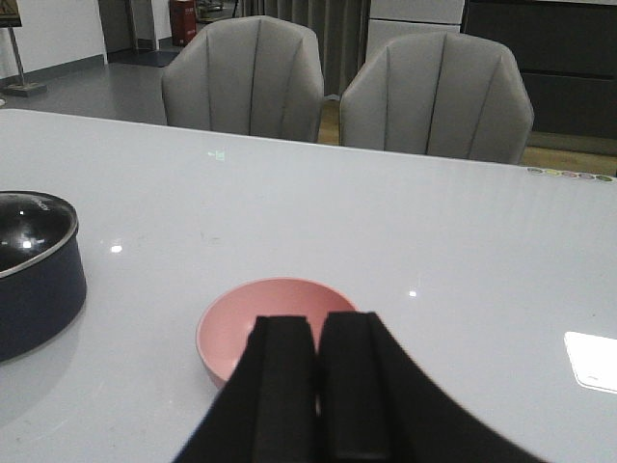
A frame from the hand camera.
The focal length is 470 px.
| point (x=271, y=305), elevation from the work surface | 3.5 cm |
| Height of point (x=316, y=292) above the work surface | 5.2 cm |
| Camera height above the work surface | 31.7 cm |
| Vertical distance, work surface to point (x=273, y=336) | 24.6 cm |
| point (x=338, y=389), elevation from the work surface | 24.8 cm |
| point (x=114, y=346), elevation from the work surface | 0.0 cm |
